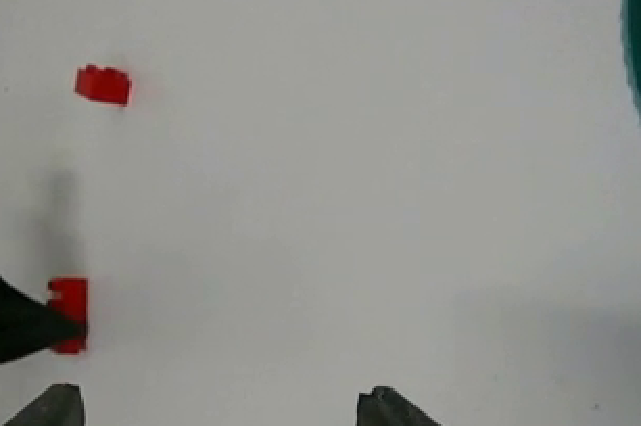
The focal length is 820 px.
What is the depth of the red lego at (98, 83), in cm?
60.3
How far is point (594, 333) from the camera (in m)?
0.312
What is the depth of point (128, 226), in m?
0.628
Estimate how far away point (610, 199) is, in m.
0.306
